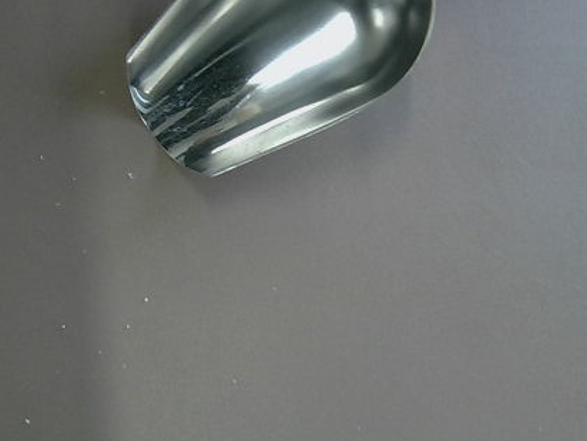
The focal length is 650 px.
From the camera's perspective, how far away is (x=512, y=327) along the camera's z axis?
0.35 meters

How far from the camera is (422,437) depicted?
35.0 centimetres

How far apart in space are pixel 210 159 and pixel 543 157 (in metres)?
0.17

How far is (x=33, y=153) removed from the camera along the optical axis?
12.28 inches

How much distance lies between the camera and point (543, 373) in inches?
13.97

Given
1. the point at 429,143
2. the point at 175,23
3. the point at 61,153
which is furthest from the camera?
the point at 429,143

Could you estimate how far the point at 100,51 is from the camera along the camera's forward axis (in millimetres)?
311

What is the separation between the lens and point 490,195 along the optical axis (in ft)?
1.12

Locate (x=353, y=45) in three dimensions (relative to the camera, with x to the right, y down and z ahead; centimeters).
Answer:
(2.8, -8.1, 30.2)

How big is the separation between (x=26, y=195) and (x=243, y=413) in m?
0.15

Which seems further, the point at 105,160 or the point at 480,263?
the point at 480,263

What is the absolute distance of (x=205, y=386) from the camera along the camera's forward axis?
0.33 metres

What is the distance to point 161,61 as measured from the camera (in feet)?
0.98

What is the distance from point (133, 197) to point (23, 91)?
7.4cm

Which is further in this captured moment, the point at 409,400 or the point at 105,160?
the point at 409,400

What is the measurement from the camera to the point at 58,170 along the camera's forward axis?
0.31 meters

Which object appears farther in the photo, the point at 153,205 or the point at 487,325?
the point at 487,325

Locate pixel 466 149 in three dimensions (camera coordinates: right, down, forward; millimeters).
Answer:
(88, -37, 338)

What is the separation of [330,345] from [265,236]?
0.07 m

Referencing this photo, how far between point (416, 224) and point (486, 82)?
8.0 cm

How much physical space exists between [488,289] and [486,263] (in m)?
0.01

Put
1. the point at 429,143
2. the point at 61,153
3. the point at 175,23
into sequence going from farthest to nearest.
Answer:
the point at 429,143, the point at 61,153, the point at 175,23

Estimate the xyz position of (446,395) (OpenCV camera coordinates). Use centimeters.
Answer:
(7.9, 9.0, 34.9)
